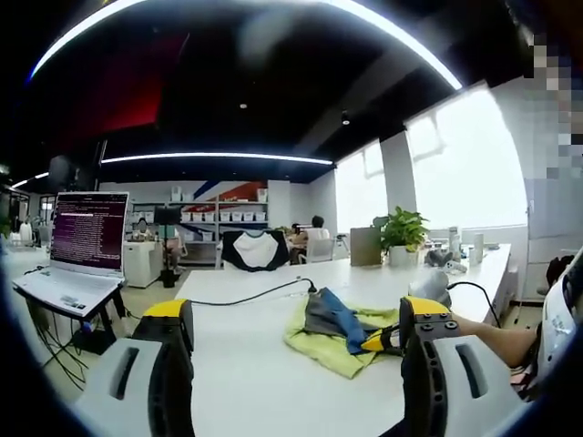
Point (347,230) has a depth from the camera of 4.36 metres.
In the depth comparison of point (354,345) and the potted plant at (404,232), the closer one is point (354,345).
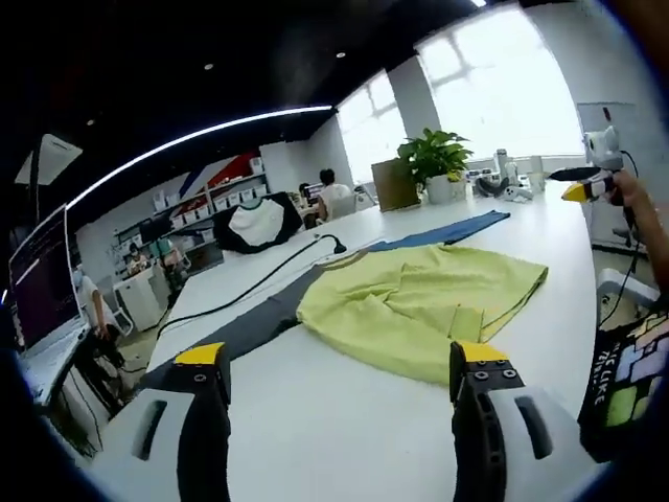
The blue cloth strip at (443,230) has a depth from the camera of 0.55 metres.
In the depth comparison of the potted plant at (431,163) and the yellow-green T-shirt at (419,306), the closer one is the yellow-green T-shirt.
